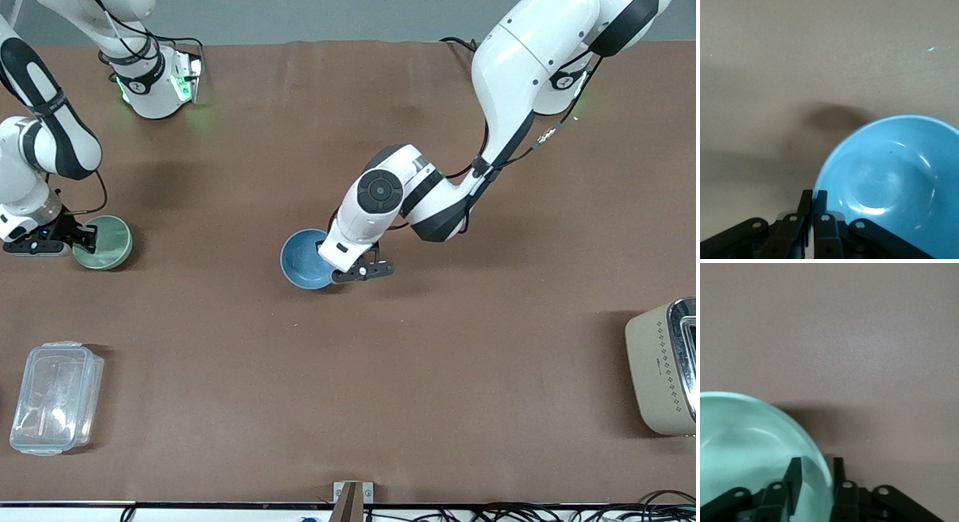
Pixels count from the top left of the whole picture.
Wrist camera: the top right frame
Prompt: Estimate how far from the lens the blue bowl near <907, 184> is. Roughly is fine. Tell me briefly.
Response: It's 19 cm away.

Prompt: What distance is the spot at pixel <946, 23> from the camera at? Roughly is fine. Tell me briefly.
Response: Close to 20 cm.

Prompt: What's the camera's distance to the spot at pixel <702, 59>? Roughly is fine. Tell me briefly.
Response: Close to 17 cm.

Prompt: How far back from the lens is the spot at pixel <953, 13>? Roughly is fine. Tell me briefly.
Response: Around 20 cm.

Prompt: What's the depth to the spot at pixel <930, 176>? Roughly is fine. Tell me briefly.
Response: About 18 cm.

